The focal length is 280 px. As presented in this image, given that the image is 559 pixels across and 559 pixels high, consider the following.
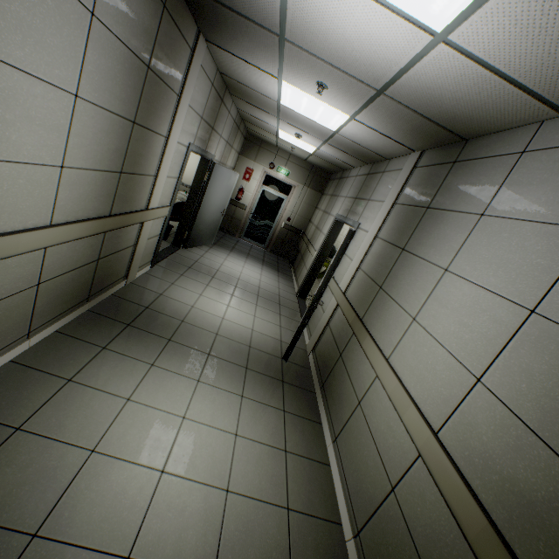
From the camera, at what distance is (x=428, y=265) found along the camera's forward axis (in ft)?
8.35

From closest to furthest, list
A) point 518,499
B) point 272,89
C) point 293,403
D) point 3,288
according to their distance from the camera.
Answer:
1. point 518,499
2. point 3,288
3. point 293,403
4. point 272,89

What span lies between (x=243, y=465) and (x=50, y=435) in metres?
1.42

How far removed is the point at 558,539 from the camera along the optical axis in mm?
1099

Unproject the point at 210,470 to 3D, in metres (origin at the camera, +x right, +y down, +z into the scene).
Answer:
(-0.54, 1.49, 2.18)

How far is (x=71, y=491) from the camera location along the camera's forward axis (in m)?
1.71

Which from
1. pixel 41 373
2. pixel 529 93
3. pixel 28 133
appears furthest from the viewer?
pixel 41 373

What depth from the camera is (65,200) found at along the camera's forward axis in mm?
2182

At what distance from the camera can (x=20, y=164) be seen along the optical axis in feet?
5.54

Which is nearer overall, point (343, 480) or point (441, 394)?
point (441, 394)

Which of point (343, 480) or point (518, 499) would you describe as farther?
point (343, 480)

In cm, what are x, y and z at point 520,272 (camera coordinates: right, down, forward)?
(146, -4, 169)

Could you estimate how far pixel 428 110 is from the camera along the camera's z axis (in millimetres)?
2520

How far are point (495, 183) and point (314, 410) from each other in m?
2.88

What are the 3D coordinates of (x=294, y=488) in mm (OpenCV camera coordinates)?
(128, 1750, 2338)

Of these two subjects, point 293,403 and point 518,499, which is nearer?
point 518,499

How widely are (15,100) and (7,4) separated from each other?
0.41 meters

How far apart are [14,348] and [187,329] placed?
172cm

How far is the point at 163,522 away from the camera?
69.3 inches

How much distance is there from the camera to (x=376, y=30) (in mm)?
1838

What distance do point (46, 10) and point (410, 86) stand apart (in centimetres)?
243

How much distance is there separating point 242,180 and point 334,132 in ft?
17.7

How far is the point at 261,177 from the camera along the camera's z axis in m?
9.38
